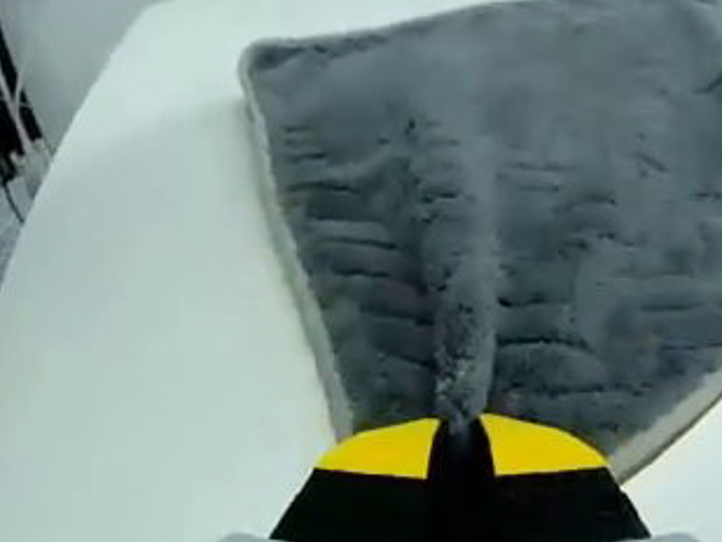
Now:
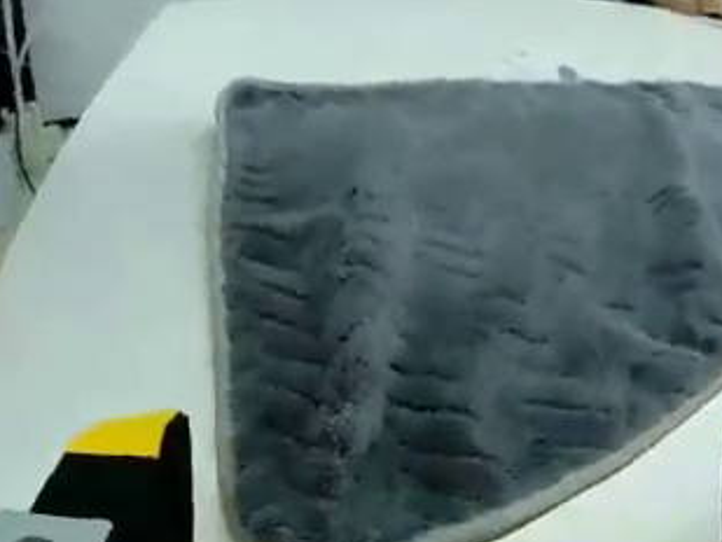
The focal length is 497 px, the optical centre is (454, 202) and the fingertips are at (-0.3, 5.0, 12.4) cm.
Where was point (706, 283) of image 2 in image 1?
out of view
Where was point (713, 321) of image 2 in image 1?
out of view
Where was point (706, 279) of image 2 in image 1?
out of view
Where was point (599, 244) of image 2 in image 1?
[669, 138]
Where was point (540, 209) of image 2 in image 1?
[601, 114]
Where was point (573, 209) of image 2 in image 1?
[633, 109]
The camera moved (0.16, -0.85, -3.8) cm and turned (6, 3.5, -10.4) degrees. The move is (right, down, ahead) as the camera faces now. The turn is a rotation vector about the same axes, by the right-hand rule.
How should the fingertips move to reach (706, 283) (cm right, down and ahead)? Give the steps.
Same point in image 1: out of view, so can't triangulate
Depth ≈ 23.1 cm
Right of the camera ≈ 13.1 cm
Down from the camera ≈ 4.2 cm
Offset = (right, down, depth) - fingertips = (13.1, 4.2, 23.1) - (-0.3, 5.0, 12.4) = (13.4, -0.8, 10.7) cm
If I closed now, would that point be between the fingertips? no
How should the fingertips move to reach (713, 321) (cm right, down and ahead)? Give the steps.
Same point in image 1: out of view, so can't triangulate
Depth ≈ 20.9 cm
Right of the camera ≈ 12.4 cm
Down from the camera ≈ 5.7 cm
Offset = (right, down, depth) - fingertips = (12.4, 5.7, 20.9) - (-0.3, 5.0, 12.4) = (12.7, 0.7, 8.5) cm
If I closed now, would that point be between the fingertips? no
